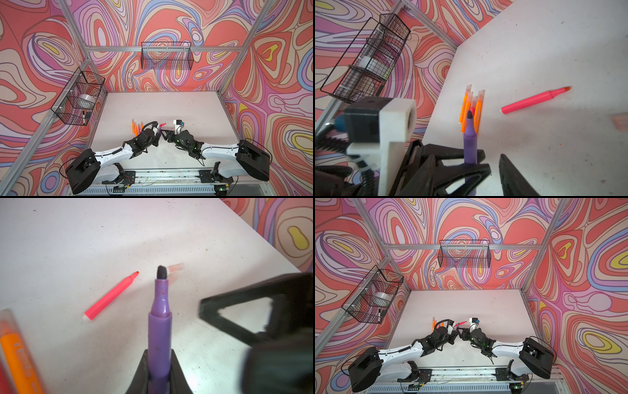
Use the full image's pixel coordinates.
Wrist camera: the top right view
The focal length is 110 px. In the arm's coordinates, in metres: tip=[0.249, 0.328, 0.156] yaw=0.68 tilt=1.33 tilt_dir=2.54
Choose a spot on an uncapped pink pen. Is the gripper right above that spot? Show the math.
Uncapped pink pen: pixel (535, 100)
Spot straight below the gripper: (535, 177)
Error right in the picture: about 0.050 m
Error up in the picture: about 0.103 m
Picture right, in the arm's axes = (cos(yaw), sin(yaw)) = (cos(0.68), sin(0.68)) = (0.778, 0.629)
Picture up, in the arm's axes = (-sin(yaw), cos(yaw)) = (-0.629, 0.778)
Move = error right * picture right + error up * picture up = 0.050 * (0.778, 0.629) + 0.103 * (-0.629, 0.778) = (-0.026, 0.112) m
Target = tip + move = (0.249, 0.328) + (-0.026, 0.112) = (0.223, 0.440) m
Length of the move = sqrt((-0.026)^2 + 0.112^2) = 0.115 m
Lined up (within 0.02 m)? 0.115 >= 0.02, so no
